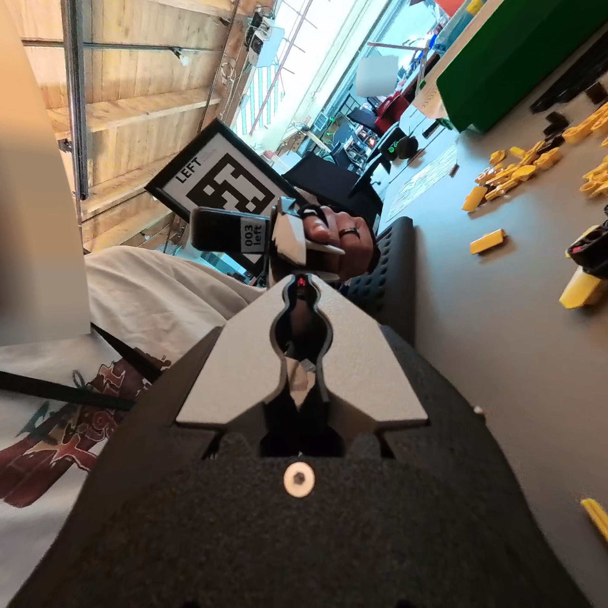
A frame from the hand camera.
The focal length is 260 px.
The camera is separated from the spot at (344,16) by 4348 mm.
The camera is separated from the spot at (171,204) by 576 mm.
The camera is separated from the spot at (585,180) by 176 mm.
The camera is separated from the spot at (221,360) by 81 mm.
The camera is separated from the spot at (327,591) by 38 mm.
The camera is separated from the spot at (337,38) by 4549 mm.
